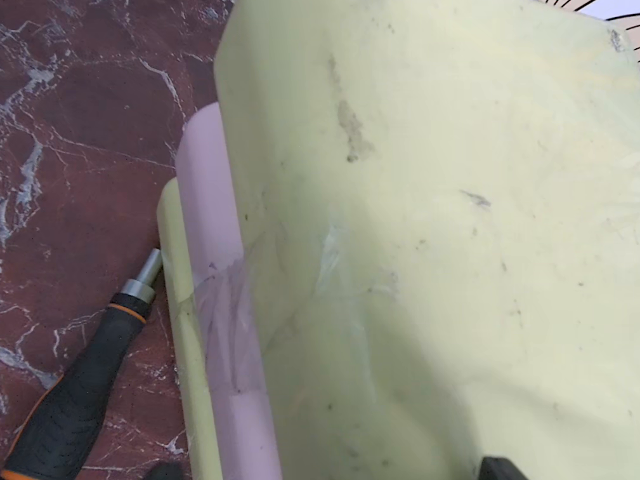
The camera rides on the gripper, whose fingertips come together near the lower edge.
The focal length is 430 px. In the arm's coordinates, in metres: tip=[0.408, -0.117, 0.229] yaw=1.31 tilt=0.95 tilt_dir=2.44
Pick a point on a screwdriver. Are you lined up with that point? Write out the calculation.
Screwdriver: pixel (48, 453)
Going straight down, the gripper lands at: (329, 477)
Offset right in the image ≈ -0.056 m
Offset up in the image ≈ -0.007 m (as if seen from straight overhead; perspective puts the point's pixel above the landing spot)
Image right, in the arm's axes = (cos(yaw), sin(yaw)) = (cos(1.31), sin(1.31)) = (0.258, 0.966)
Image up, in the arm's axes = (-sin(yaw), cos(yaw)) = (-0.966, 0.258)
Move = offset right × image right + offset up × image up = -0.056 × (0.258, 0.966) + (-0.007) × (-0.966, 0.258) = (-0.008, -0.056) m
New position = tip + move = (0.408, -0.117) + (-0.008, -0.056) = (0.400, -0.173) m
Distance to move = √((-0.008)² + (-0.056)²) = 0.057 m
Lined up (within 0.02 m)? 0.057 ≥ 0.02, so no
